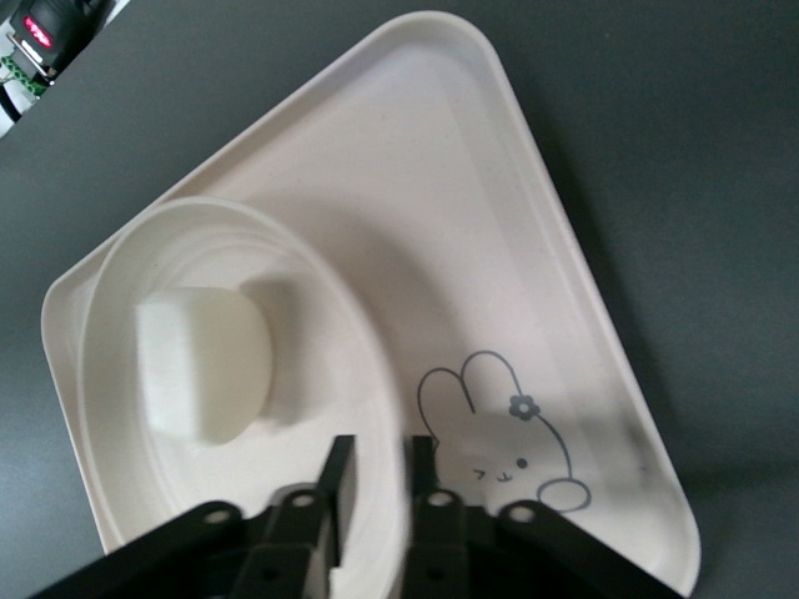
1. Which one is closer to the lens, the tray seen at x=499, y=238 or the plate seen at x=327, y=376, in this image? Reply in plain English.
The tray is closest.
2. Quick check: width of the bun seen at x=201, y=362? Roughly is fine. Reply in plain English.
Roughly 5 cm.
